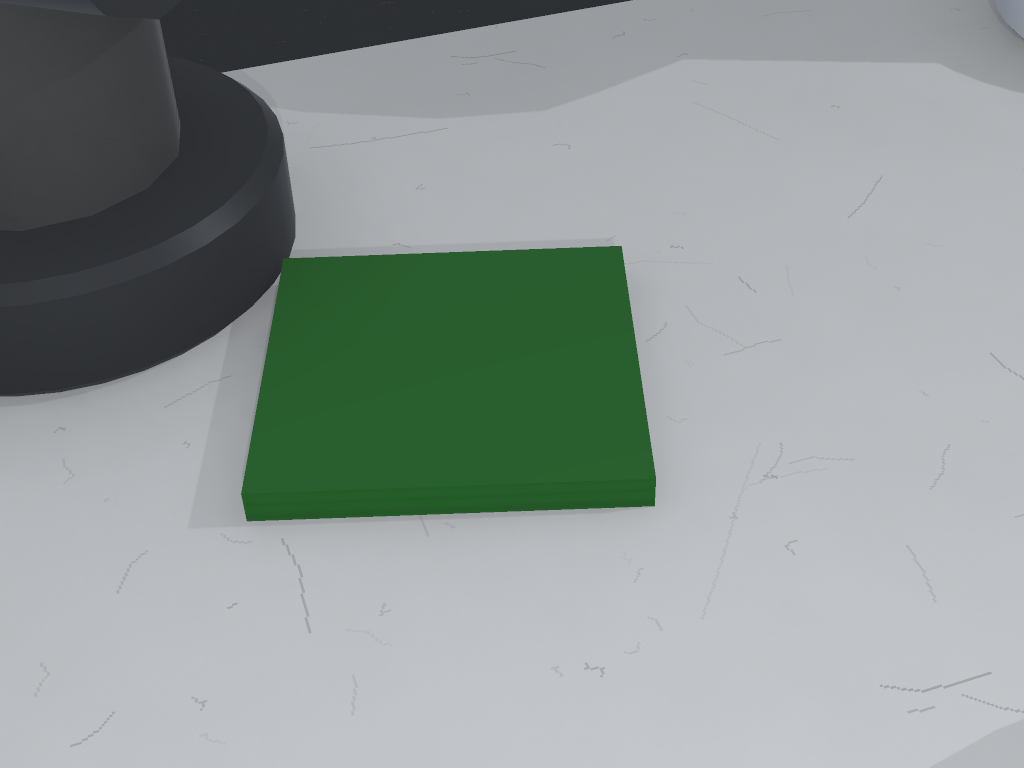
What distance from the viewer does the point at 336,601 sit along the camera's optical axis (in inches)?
12.06

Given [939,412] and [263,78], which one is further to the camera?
[263,78]

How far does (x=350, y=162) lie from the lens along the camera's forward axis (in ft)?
1.48

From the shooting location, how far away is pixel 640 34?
51.5cm

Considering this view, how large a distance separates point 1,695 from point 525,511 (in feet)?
0.39

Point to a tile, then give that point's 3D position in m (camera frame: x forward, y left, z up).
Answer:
[450, 387], at (0.348, 0.015, -0.001)

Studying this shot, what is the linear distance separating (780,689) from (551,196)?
0.634 ft

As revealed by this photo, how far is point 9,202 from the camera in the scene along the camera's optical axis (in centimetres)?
35.5

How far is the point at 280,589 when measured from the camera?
31.0cm

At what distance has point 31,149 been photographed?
13.71 inches

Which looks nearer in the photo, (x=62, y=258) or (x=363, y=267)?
(x=62, y=258)

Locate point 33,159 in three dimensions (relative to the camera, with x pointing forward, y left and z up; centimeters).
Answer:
(35.0, 11.9, 5.6)

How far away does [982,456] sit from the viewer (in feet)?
1.10

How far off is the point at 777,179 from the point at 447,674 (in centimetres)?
21.2

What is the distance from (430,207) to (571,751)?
20.1 centimetres

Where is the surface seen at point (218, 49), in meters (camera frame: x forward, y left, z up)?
(1.998, 0.416, 0.474)

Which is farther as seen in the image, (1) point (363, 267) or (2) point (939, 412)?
(1) point (363, 267)

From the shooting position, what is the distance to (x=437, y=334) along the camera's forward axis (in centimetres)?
36.4
